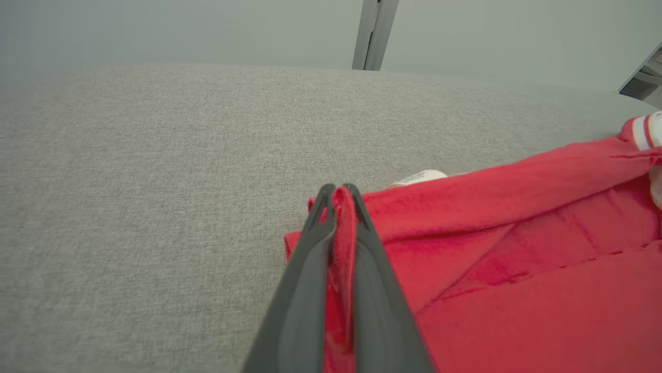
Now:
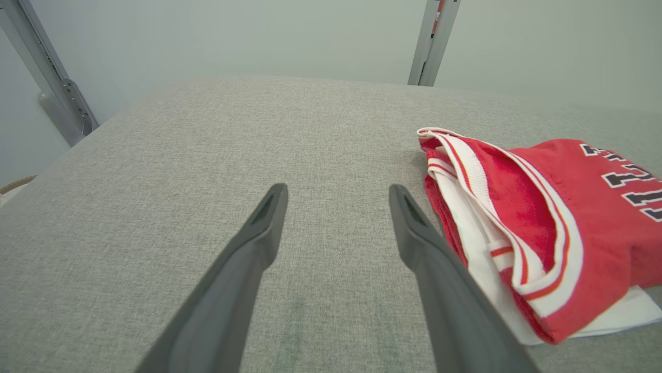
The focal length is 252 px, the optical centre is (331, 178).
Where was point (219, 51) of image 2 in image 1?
[101, 25]
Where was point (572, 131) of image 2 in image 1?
[553, 133]
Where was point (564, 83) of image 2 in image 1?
[513, 57]
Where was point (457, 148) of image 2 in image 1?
moved
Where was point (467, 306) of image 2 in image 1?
on the gripper
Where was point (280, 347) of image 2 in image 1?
out of view
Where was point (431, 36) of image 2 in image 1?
[378, 1]
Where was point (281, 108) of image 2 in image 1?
[166, 127]
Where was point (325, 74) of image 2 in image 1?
[252, 52]
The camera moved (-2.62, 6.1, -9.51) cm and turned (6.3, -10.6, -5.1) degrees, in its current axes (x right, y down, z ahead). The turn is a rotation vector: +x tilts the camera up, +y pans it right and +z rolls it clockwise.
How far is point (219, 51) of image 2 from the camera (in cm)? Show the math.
Same point in image 1: (101, 25)
Lens distortion: too large to triangulate
Depth by eye ≈ 64.7 cm
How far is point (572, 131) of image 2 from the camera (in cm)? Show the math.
Same point in image 1: (553, 133)
Lens distortion: too large to triangulate
Depth by eye ≈ 30.8 cm
